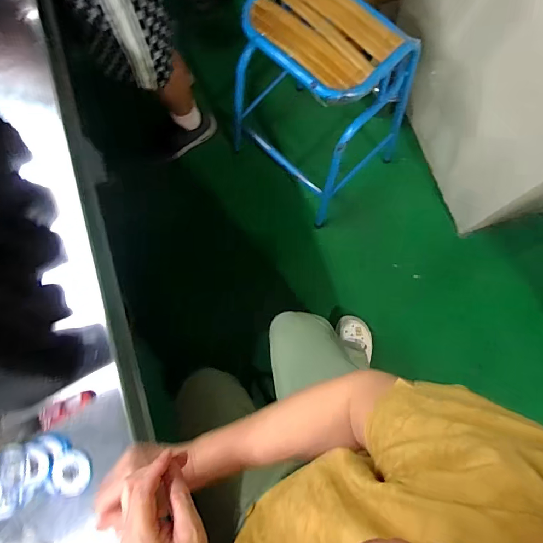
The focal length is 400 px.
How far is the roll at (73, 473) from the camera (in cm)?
46.6
